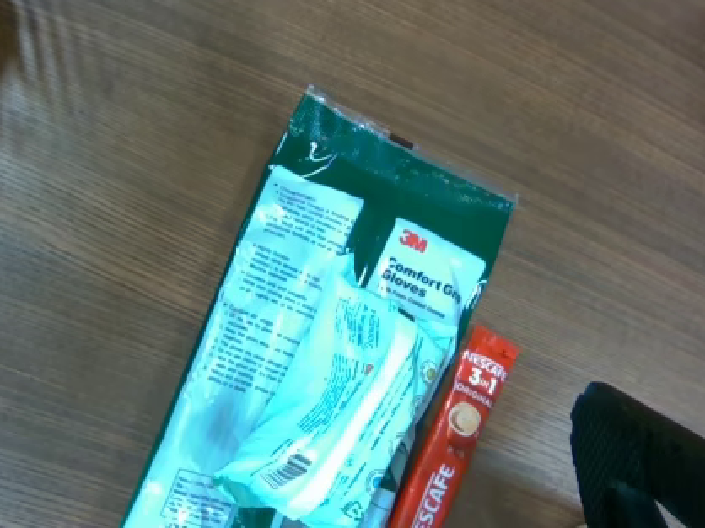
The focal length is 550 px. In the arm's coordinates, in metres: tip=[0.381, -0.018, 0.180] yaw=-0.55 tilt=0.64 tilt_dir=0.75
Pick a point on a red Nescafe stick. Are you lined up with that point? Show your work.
Red Nescafe stick: at (486, 358)
Where the gripper would land if it went straight down: (213, 348)
Offset right in the picture ≈ 0.150 m
Offset up in the picture ≈ -0.006 m
Picture right, in the arm's axes = (cos(yaw), sin(yaw)) = (cos(-0.55), sin(-0.55)) = (0.853, -0.523)
Picture up, in the arm's axes = (-sin(yaw), cos(yaw)) = (0.523, 0.853)
Move = offset right × picture right + offset up × picture up = 0.150 × (0.853, -0.523) + (-0.006) × (0.523, 0.853) = (0.125, -0.084) m
Target = tip + move = (0.381, -0.018) + (0.125, -0.084) = (0.506, -0.102) m
Length of the move = √(0.125² + (-0.084)²) = 0.151 m
Lined up (within 0.02 m)? 0.151 ≥ 0.02, so no
